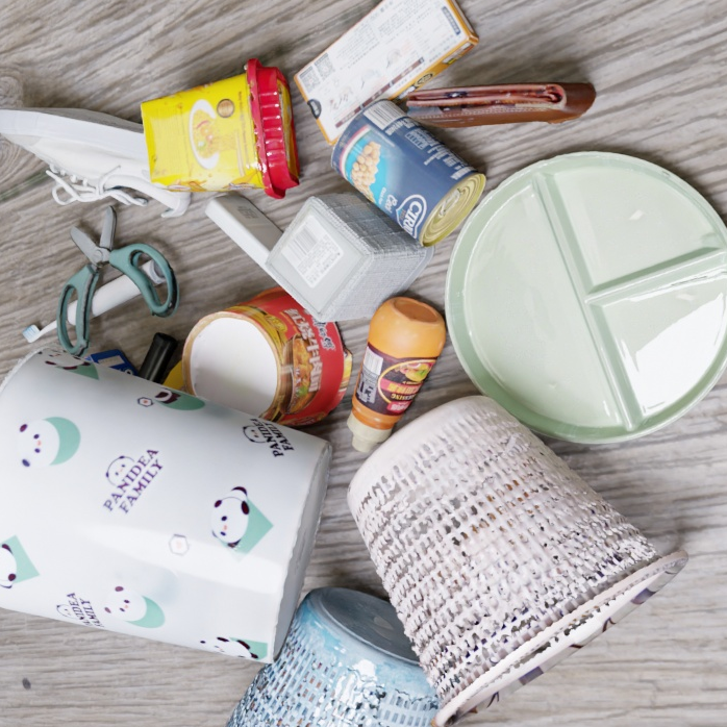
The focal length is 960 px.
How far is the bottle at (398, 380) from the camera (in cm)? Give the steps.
Edge pixels: (426, 302), (353, 447)
Physical size across the view ≈ 14.5 cm
Size in pixels = √((426 - 353)² + (447 - 302)²) = 162 px
Distance = focal length × physical size / size in pixels = 960 × 14.5 / 162 = 85.9 cm
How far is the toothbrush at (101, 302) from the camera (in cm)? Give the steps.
Edge pixels: (26, 340), (157, 271)
Physical size across the view ≈ 16.3 cm
Size in pixels = √((157 - 26)² + (340 - 271)²) = 148 px
Distance = focal length × physical size / size in pixels = 960 × 16.3 / 148 = 105.7 cm
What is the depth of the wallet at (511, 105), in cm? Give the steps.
Edge pixels: (407, 109), (594, 100)
Physical size across the view ≈ 14.5 cm
Size in pixels = √((594 - 407)² + (109 - 100)²) = 187 px
Distance = focal length × physical size / size in pixels = 960 × 14.5 / 187 = 74.4 cm
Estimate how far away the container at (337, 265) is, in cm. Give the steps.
Edge pixels: (300, 208), (408, 288)
Physical size across the view ≈ 11.5 cm
Size in pixels = √((408 - 300)² + (288 - 208)²) = 134 px
Distance = focal length × physical size / size in pixels = 960 × 11.5 / 134 = 82.4 cm
